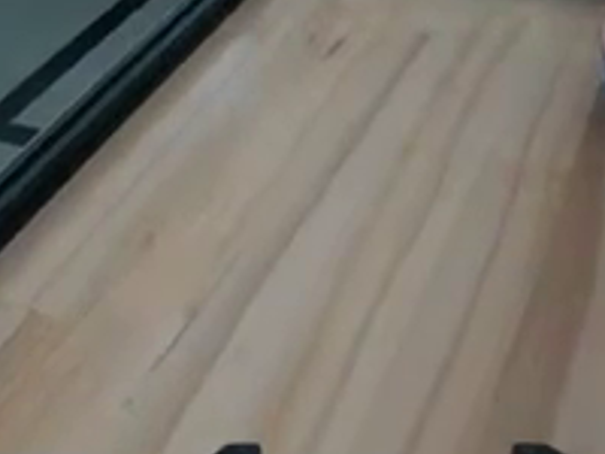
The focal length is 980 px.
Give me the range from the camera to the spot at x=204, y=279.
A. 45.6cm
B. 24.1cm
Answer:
A
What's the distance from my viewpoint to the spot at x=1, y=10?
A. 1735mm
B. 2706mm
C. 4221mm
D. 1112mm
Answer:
B
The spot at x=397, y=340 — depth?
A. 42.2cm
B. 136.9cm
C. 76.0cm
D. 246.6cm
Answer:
A
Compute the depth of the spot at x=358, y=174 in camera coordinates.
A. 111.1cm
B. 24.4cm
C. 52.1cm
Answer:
C
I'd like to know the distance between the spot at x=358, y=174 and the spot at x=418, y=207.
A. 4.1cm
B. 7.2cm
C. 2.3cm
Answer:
A
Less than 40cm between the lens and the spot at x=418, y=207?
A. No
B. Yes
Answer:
A
